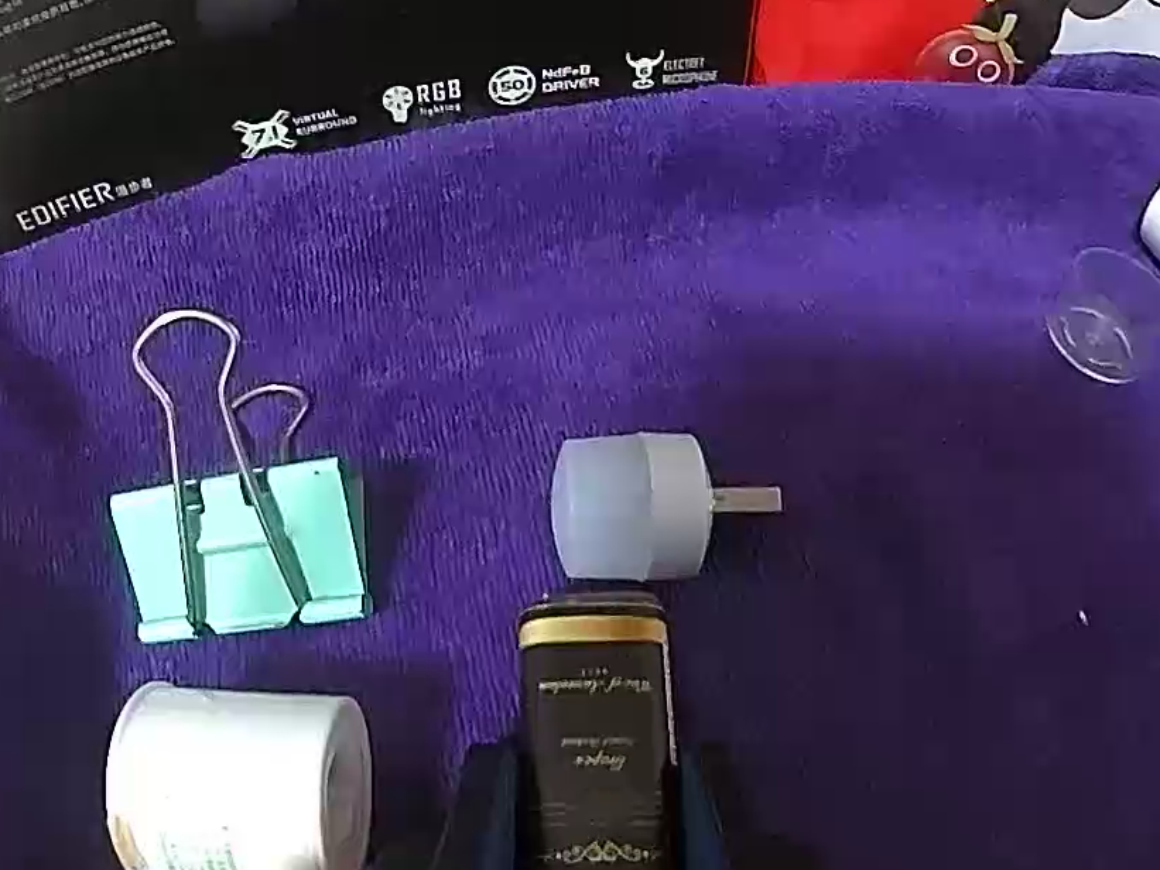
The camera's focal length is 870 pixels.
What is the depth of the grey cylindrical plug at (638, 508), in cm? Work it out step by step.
Real size ≈ 3.6 cm
Opposite edges: (550, 508), (777, 508)
Size in the image = 777 − 550 = 227 px
Distance from the camera = focal length × real size ÷ size in the image = 870 × 3.6 ÷ 227 = 13.8 cm
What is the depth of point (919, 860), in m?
0.122
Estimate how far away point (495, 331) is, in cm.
16.8
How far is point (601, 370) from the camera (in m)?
0.165
